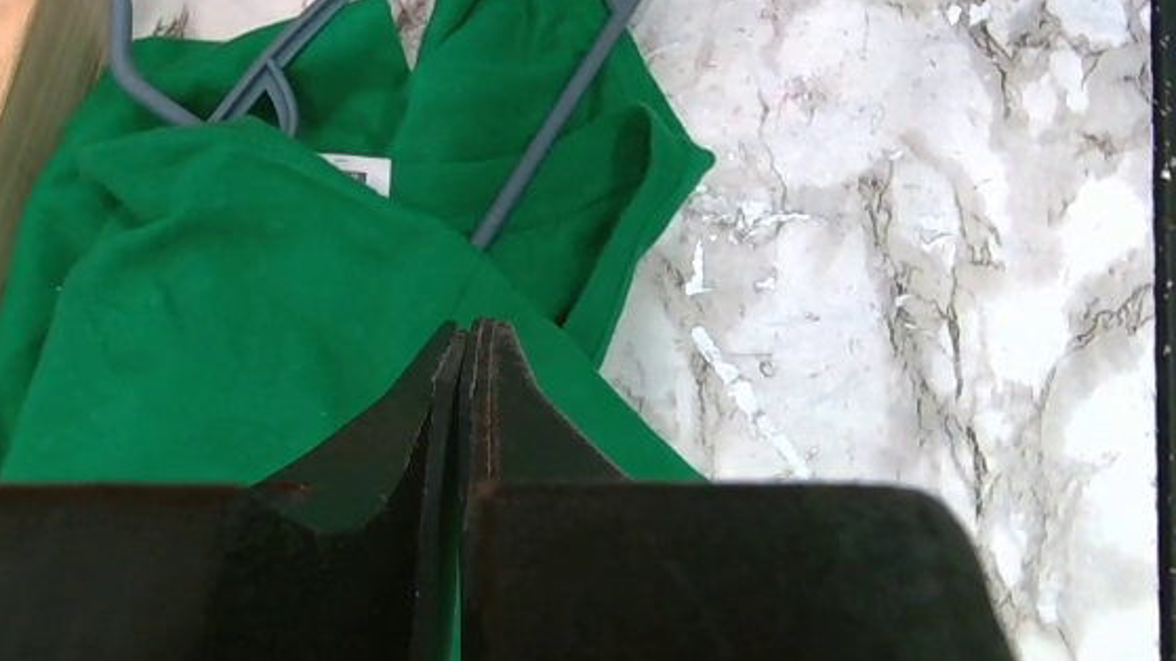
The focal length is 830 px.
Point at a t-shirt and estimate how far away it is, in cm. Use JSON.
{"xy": [230, 312], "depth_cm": 22.4}
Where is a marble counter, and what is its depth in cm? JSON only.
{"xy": [924, 249], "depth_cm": 30.4}
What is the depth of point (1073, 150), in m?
0.318
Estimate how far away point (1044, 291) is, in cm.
30.5
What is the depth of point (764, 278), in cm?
29.7
